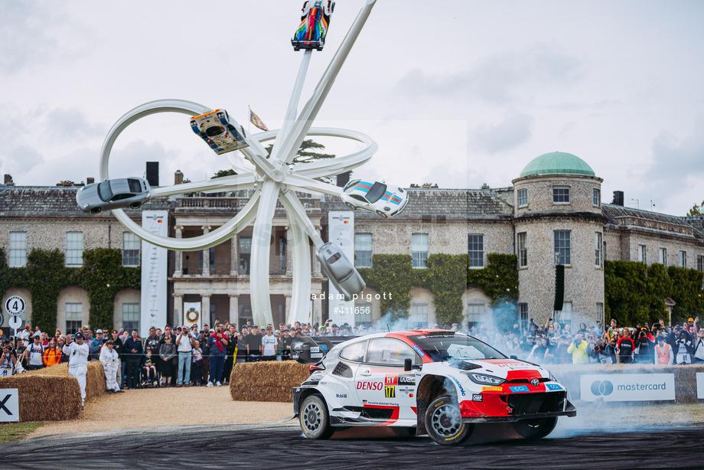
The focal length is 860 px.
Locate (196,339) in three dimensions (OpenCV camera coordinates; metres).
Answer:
(-5.11, 3.43, 28.19)

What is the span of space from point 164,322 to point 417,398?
37.7 m

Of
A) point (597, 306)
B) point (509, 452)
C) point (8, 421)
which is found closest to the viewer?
point (509, 452)

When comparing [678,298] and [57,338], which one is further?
[678,298]

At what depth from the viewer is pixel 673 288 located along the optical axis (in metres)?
55.6

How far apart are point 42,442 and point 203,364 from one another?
13839mm

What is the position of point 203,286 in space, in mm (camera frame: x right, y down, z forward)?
(-8711, 3023, 50281)

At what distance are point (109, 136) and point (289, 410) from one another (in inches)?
590

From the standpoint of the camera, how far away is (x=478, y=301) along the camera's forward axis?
50.9 m

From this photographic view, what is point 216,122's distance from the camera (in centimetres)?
2609

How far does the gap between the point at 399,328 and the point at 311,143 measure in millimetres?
21053

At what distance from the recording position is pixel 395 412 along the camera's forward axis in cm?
1250

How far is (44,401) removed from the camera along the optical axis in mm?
17453

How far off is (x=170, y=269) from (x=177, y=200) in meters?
4.23

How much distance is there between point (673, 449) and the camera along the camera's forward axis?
11.3 meters

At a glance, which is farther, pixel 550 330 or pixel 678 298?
pixel 678 298

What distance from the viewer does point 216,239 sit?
3222 centimetres

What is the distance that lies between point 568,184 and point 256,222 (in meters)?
24.2

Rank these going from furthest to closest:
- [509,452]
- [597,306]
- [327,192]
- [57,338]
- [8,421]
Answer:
[597,306], [327,192], [57,338], [8,421], [509,452]

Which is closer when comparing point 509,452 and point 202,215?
point 509,452

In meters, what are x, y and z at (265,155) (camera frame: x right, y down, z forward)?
(-3.09, -2.84, 30.55)

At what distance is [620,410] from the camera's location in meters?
17.8

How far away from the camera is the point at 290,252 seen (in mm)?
51750
